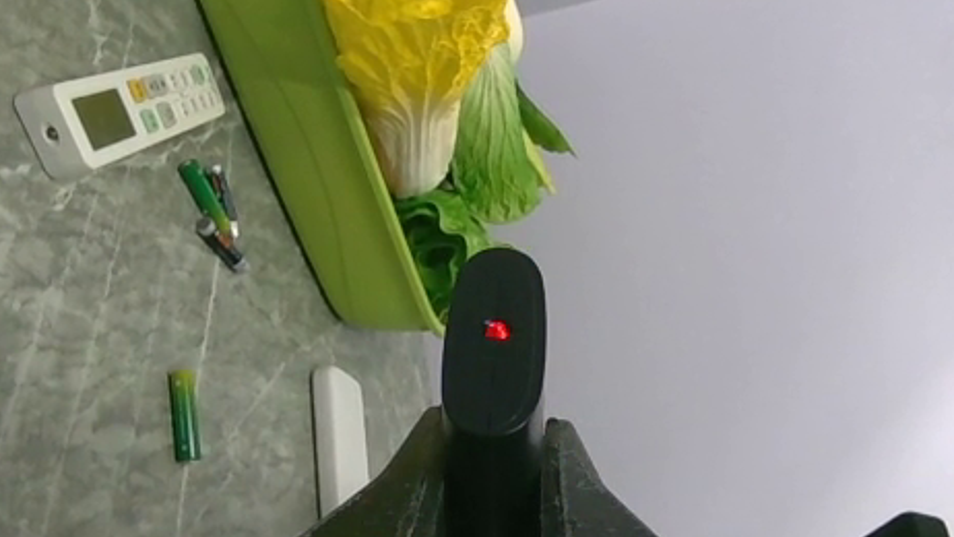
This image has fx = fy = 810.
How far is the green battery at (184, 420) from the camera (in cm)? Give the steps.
Real size ≈ 4.3 cm
Edges: (181, 370), (188, 461)
Size in pixels = √((188 - 181)² + (461 - 370)²) = 91 px
Depth = focal length × real size / size in pixels = 810 × 4.3 / 91 = 38.3 cm
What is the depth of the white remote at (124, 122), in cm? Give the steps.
Real size ≈ 3.6 cm
Edges: (108, 72), (135, 152)
Size in pixels = √((135 - 108)² + (152 - 72)²) = 84 px
Depth = focal length × real size / size in pixels = 810 × 3.6 / 84 = 34.7 cm
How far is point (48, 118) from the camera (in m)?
0.318
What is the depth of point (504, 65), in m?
0.609
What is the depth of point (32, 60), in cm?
33.4
